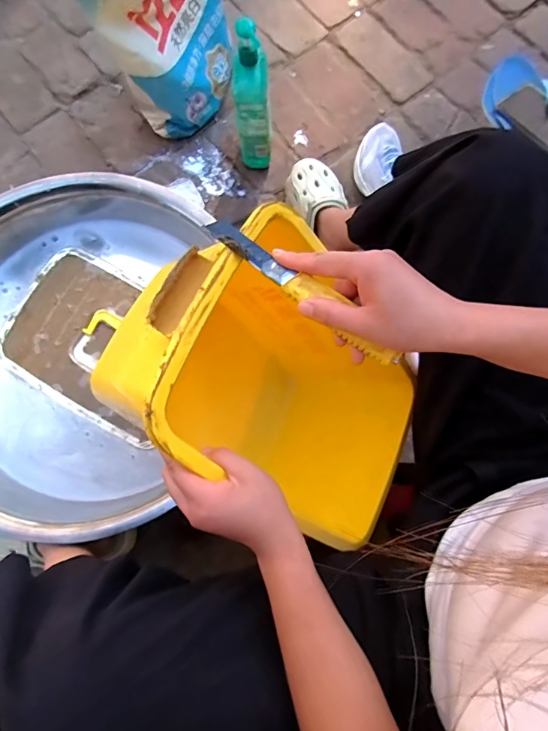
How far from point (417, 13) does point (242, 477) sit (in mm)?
1198

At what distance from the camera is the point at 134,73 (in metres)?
0.761

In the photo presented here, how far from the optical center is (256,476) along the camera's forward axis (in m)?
0.374

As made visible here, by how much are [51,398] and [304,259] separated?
2.034 feet

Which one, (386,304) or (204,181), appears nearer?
(386,304)

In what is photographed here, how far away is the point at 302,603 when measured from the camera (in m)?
0.368

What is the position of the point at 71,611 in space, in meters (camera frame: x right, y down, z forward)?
(-0.189, 0.230, 0.402)

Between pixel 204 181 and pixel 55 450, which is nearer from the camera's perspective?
pixel 55 450

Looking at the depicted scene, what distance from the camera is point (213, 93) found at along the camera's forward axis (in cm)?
90.2

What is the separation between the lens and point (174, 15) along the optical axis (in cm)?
79.8

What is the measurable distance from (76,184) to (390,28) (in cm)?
83.0

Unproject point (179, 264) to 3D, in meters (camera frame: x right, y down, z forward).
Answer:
(-0.083, -0.089, 0.378)

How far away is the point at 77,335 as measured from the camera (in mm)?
802

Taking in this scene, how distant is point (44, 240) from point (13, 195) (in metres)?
0.100

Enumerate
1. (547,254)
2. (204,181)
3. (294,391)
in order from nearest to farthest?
1. (547,254)
2. (294,391)
3. (204,181)

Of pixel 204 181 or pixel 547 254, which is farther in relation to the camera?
pixel 204 181

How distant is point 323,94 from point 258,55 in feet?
1.059

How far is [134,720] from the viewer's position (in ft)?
1.109

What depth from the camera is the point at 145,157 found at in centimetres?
94.2

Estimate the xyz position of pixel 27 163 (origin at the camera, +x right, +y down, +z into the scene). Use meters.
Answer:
(-0.534, -0.436, 0.930)

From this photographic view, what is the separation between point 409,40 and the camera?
3.321 feet

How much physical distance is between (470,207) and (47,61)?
106.4 centimetres

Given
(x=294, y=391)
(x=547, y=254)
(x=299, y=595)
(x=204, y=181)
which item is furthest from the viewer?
(x=204, y=181)
